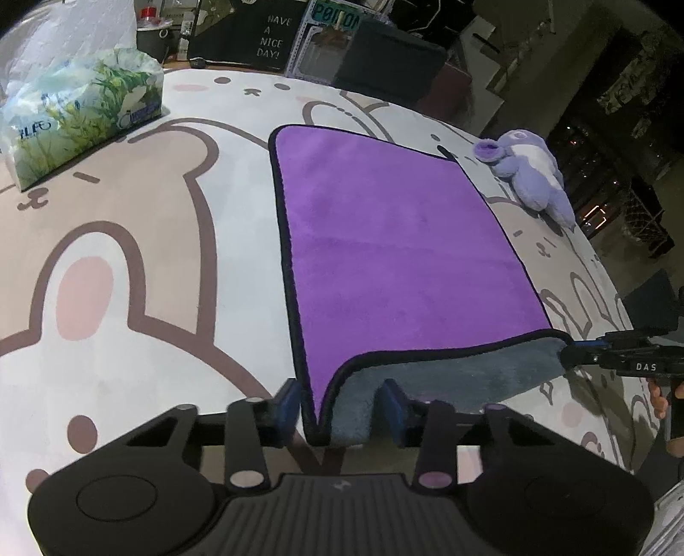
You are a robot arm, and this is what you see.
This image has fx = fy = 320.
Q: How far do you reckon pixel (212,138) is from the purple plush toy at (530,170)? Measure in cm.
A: I'd say 48.9 cm.
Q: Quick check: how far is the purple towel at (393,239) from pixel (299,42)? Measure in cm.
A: That's roughly 185.5 cm.
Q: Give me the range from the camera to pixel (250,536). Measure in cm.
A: Maybe 4.3 cm.
